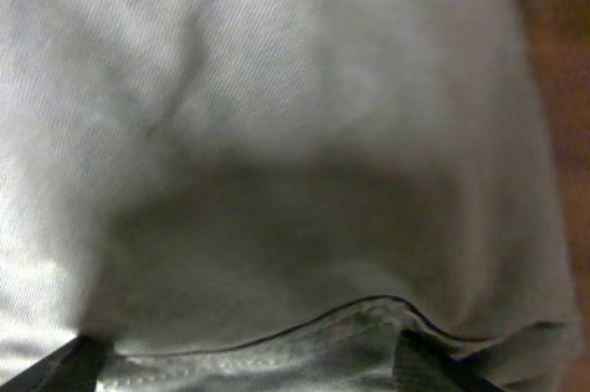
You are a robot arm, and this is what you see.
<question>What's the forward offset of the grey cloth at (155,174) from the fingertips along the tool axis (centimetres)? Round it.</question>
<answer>2cm</answer>
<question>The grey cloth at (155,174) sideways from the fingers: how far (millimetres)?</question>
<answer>20mm to the left</answer>
